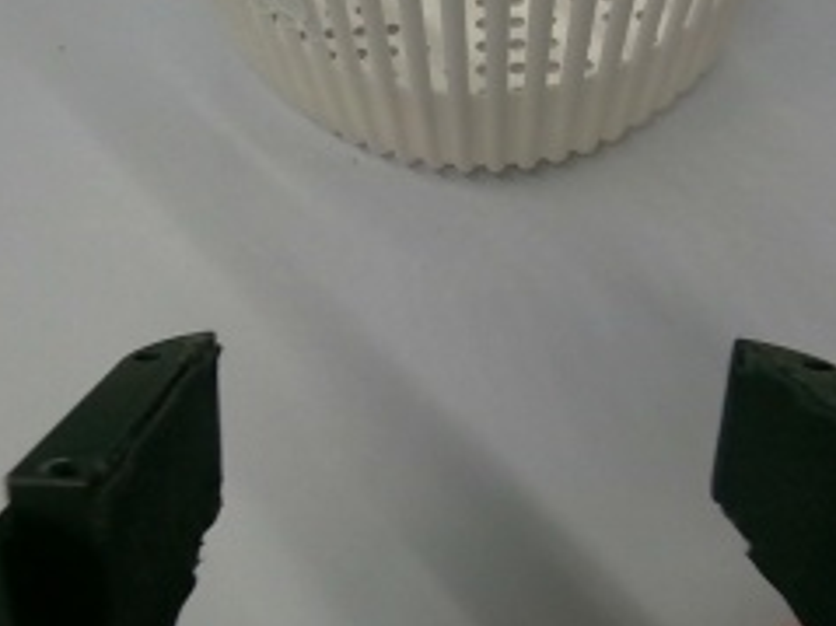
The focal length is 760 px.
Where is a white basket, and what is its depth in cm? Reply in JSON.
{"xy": [473, 57], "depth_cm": 15.0}
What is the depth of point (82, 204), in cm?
19.9
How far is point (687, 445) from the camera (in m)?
0.151
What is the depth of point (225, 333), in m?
0.176
